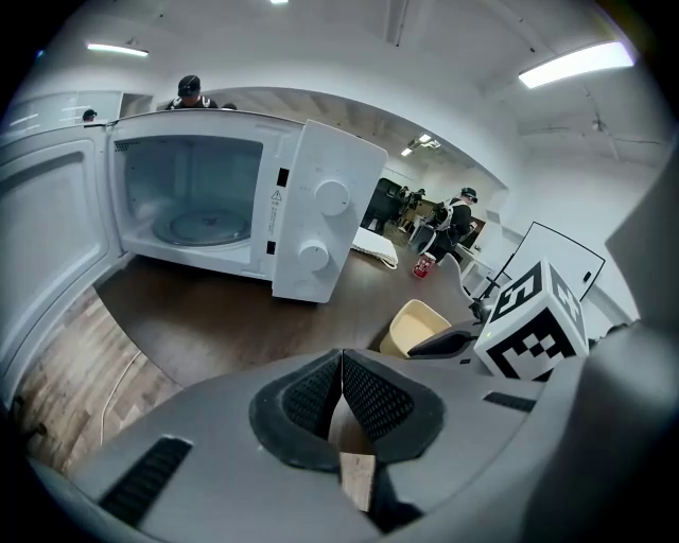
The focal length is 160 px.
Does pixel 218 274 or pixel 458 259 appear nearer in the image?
pixel 218 274

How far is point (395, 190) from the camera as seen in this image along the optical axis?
1.73 meters

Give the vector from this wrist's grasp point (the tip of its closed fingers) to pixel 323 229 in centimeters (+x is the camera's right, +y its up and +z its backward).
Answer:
(-2.9, 10.4, -8.0)

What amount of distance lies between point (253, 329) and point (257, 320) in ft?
0.05

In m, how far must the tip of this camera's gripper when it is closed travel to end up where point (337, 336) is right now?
0.14

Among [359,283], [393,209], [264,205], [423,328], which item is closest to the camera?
[264,205]

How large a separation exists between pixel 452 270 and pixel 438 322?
0.94m

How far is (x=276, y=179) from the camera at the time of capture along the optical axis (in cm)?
17.4

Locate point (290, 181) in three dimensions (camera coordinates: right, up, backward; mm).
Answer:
(-53, 95, -152)

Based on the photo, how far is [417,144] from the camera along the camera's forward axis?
3.55 m

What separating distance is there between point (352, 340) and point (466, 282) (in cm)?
302.9

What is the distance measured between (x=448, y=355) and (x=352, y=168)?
0.758ft

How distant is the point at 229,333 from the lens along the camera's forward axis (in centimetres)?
18.2

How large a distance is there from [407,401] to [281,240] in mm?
193

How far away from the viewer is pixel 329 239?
0.20 metres

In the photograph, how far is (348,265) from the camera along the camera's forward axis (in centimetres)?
43.8

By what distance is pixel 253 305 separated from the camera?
23.1 centimetres

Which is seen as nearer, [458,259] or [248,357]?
[248,357]

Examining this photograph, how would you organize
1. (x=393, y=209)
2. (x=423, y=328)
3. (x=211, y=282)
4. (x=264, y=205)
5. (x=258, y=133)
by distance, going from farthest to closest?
(x=393, y=209)
(x=423, y=328)
(x=211, y=282)
(x=264, y=205)
(x=258, y=133)

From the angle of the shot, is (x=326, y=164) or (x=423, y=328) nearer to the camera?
(x=326, y=164)

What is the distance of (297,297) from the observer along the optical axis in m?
0.25

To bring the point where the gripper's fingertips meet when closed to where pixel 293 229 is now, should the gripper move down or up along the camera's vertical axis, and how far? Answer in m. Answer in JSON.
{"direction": "up", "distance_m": 0.103}

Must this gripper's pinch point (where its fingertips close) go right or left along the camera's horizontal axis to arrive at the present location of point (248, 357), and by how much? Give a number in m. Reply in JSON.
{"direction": "left", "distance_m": 0.121}

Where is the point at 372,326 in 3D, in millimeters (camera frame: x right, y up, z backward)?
(61, -102, -284)

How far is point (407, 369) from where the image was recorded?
68 mm

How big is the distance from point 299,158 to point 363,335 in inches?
10.48

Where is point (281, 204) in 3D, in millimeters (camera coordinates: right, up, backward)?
(-76, 87, -192)
